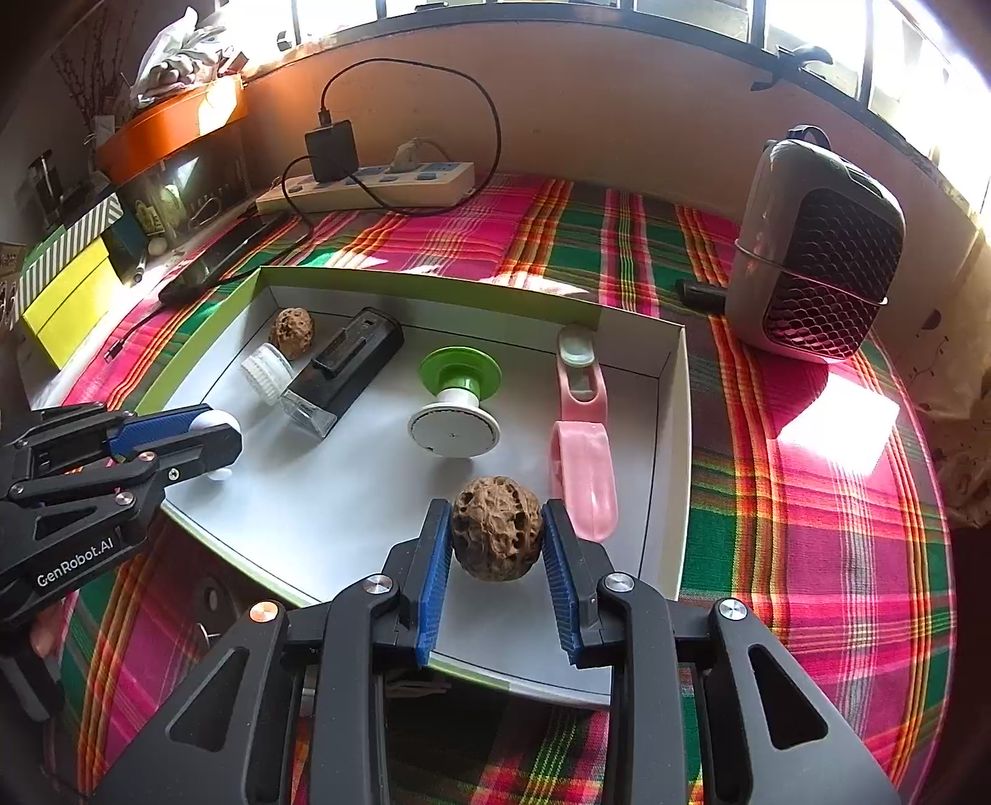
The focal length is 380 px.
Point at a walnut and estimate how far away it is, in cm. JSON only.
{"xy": [497, 524], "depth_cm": 10.4}
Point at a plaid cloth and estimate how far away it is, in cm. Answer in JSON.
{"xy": [793, 563], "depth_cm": 11.8}
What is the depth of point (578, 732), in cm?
9.0
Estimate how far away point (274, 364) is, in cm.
15.7
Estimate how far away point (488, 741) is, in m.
0.09
